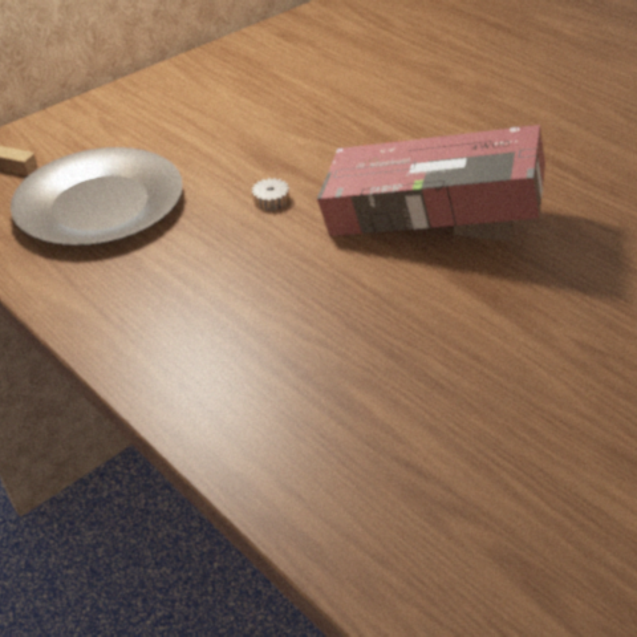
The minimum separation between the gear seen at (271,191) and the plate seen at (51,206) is 7 centimetres.
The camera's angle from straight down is 48 deg.
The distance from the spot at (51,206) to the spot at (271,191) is 24 centimetres.
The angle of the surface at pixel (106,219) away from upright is 89 deg.
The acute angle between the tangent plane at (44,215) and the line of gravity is 68 deg.
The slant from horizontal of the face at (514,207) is 90 deg.
